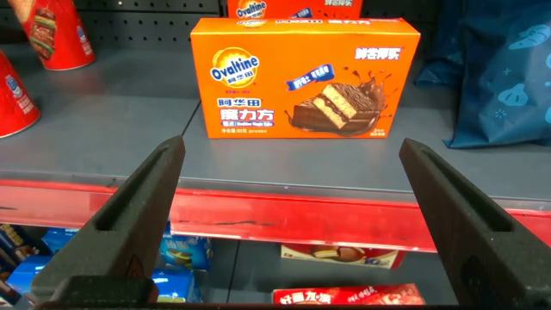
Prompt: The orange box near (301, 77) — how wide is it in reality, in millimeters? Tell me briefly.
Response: Measured across, the orange box near (301, 77) comes to 109 mm.

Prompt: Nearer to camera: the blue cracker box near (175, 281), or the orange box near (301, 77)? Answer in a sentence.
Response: Between the blue cracker box near (175, 281) and the orange box near (301, 77), the one that comes first in depth is the orange box.

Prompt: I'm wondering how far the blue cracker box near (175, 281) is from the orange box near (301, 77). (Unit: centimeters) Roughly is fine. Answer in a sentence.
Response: The actual distance between the orange box near (301, 77) and the blue cracker box near (175, 281) is close to 42 cm.

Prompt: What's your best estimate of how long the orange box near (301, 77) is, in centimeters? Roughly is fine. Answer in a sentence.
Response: The span of the orange box near (301, 77) along its longest direction is 19 cm.

